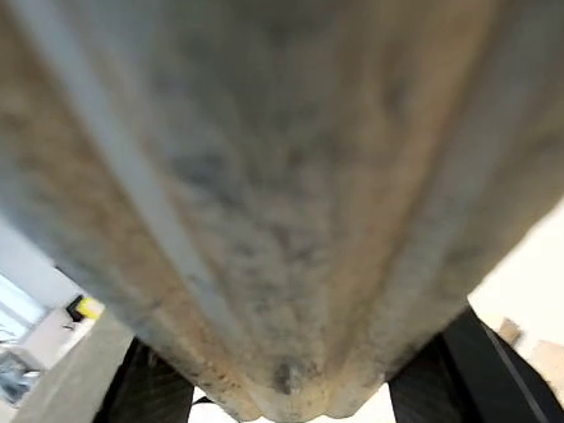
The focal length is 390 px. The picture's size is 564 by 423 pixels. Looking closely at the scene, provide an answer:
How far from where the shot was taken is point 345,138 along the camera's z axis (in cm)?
3.8

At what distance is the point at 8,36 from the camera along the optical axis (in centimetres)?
3.5

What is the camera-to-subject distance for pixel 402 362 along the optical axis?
6.8 cm

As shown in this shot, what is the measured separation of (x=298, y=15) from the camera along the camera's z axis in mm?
32

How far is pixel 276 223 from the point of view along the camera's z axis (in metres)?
0.045

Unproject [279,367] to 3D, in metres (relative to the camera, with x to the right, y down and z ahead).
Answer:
(0.000, 0.027, 0.066)

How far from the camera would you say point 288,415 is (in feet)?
0.277

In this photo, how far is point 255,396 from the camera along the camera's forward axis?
0.079 meters

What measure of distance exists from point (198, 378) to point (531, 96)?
0.218 feet

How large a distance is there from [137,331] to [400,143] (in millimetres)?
48

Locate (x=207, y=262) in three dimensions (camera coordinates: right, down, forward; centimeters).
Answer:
(-1.0, 0.7, 5.1)

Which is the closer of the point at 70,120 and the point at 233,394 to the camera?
the point at 70,120

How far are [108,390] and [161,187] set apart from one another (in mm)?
34

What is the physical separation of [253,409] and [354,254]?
2.26 inches

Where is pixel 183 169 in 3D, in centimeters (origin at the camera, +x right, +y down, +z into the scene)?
(-1.0, -0.4, 4.1)

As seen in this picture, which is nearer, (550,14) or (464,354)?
(550,14)

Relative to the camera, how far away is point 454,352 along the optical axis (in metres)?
0.061

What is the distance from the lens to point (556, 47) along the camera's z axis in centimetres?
3.3

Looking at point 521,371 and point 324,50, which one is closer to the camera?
point 324,50

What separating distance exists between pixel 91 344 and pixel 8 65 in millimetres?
45

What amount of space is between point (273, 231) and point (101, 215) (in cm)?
2.0
